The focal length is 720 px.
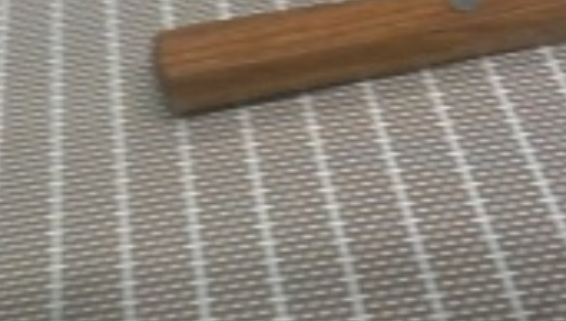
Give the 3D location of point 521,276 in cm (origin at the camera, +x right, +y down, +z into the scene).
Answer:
(4.0, 2.0, 12.2)

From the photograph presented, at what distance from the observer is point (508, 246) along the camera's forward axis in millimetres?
125

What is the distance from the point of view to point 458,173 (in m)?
0.135

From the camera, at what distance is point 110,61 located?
15.6 centimetres

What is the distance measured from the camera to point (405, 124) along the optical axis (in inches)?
5.62

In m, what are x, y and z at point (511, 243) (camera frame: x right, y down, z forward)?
(0.040, 0.015, 0.126)

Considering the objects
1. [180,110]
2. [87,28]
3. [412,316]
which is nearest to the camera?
[412,316]

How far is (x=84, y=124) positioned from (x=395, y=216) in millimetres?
65

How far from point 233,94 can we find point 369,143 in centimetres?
2.8

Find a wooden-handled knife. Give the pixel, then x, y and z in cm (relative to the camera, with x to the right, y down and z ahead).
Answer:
(412,24), at (2.5, -2.7, 14.5)

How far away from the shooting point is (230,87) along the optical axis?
0.459 ft

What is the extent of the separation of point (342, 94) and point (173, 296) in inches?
2.14

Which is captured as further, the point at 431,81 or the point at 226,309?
the point at 431,81

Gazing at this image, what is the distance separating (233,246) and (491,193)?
0.157 ft

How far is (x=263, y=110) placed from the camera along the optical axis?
14.6 centimetres

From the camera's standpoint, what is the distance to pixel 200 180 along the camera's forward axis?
0.136m

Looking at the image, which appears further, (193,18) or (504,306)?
(193,18)

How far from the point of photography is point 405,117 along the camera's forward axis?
143mm
